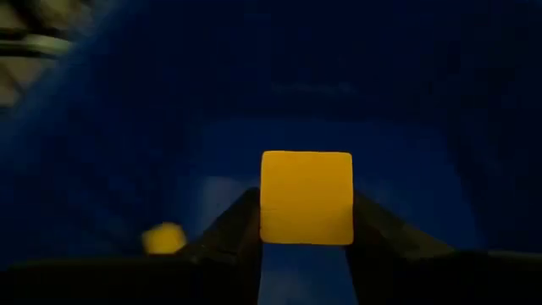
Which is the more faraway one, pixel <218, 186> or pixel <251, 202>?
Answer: Pixel <218, 186> is more distant.
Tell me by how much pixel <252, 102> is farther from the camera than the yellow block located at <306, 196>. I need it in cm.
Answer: The gap is 32.7cm.
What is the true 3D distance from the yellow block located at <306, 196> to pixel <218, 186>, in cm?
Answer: Just about 29.7cm.
